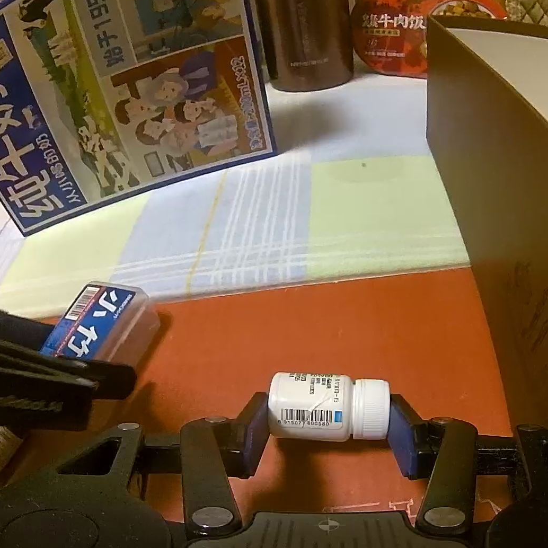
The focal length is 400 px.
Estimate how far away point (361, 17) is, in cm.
40.5
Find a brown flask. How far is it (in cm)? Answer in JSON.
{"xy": [306, 20], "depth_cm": 36.6}
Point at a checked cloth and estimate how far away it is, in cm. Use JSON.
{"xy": [234, 227], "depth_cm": 27.4}
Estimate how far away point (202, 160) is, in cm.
31.7
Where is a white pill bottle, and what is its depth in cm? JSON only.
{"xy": [329, 408], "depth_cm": 12.9}
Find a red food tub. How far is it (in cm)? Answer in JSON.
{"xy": [397, 31], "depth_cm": 40.0}
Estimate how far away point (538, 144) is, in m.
0.112
